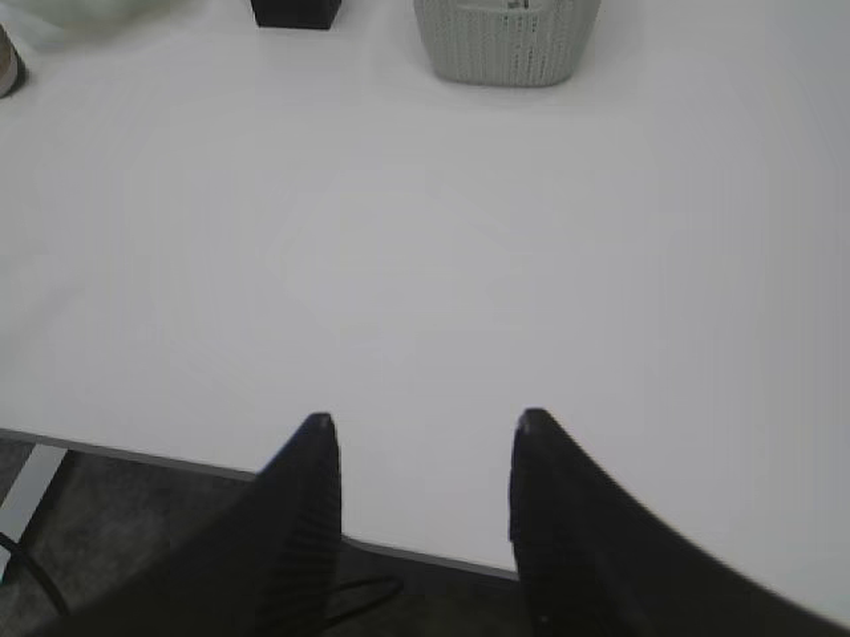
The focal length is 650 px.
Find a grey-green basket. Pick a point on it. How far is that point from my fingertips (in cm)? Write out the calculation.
Where the fingertips would meet: at (421, 429), depth ≈ 12.1 cm
Grey-green basket: at (480, 43), depth ≈ 51.2 cm
Ahead = object depth - fingertip depth = 51.2 - 12.1 = 39.1 cm
Right of the fingertips ≈ 4.2 cm
Down from the fingertips ≈ -22.1 cm
Total distance = sqrt(ahead^2 + right^2 + down^2) = sqrt(39.1^2 + 4.2^2 + (-22.1)^2) = 45.1 cm
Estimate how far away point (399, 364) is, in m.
0.392
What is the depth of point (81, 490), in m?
1.217
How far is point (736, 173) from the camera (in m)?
0.473
